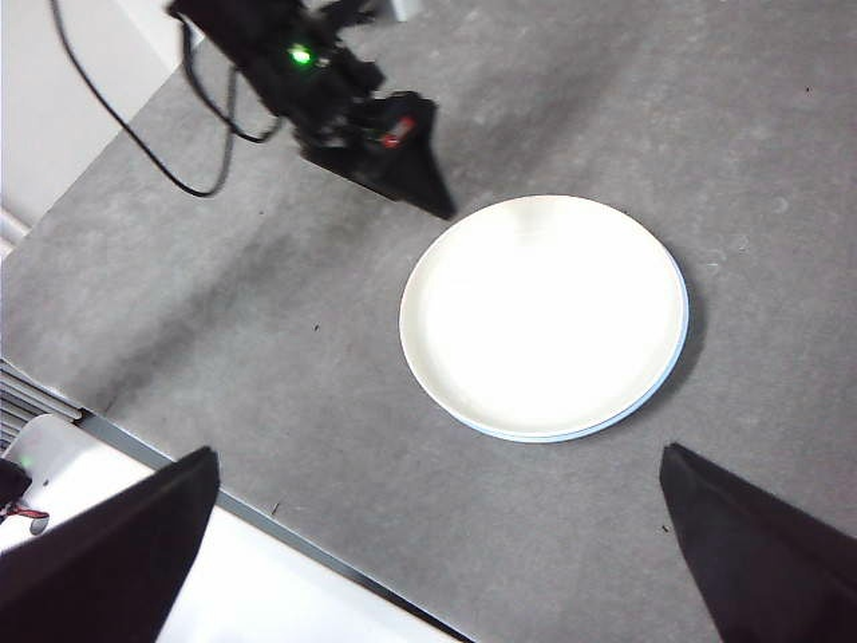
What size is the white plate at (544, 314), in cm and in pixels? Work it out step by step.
Physical span ≈ 21.3 cm
Edges: (399, 319), (688, 319)
Apparent span = 688 - 399 = 289 px
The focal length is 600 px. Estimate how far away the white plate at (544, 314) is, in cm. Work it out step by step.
Distance from the camera = focal length * physical span / apparent span = 600 * 21.3 / 289 = 44.2 cm
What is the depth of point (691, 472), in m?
0.107
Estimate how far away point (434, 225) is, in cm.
55.4
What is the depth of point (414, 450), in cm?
44.5
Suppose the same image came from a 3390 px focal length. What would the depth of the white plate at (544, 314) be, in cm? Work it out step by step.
Distance from the camera = focal length * physical span / apparent span = 3390 * 21.3 / 289 = 249.9 cm
